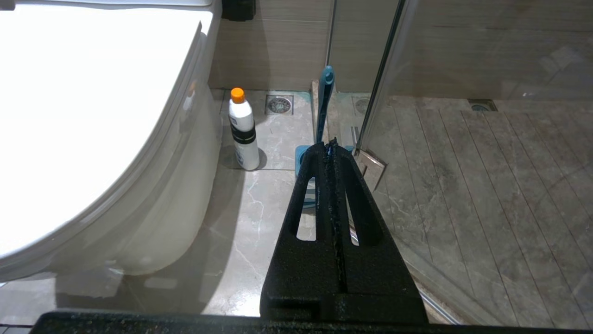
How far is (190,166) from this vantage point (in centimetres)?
66.3

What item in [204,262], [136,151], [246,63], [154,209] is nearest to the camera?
[136,151]

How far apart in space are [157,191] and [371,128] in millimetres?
363

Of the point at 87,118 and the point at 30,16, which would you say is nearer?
the point at 87,118

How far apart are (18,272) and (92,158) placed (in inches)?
5.80

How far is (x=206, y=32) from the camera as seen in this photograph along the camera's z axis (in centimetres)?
59.5

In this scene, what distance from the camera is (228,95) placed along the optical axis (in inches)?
42.56

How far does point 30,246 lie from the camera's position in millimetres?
321

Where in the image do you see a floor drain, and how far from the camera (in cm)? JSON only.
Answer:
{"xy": [279, 104], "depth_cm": 107.0}

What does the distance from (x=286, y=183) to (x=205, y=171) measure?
0.751 feet

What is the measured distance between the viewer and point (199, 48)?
22.35 inches

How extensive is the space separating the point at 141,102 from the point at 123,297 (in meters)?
0.499

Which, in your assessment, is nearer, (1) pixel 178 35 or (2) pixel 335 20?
(1) pixel 178 35

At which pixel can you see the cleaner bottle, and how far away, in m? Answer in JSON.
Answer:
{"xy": [243, 131], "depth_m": 0.768}

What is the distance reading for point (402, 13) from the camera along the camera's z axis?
0.349m

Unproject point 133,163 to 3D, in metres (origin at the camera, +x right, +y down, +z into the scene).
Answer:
(-0.210, -0.007, 0.377)

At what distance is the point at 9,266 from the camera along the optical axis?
1.056 ft

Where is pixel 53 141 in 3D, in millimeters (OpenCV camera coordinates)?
(-327, -36, 393)

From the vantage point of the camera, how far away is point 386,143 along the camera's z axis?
1.607 feet
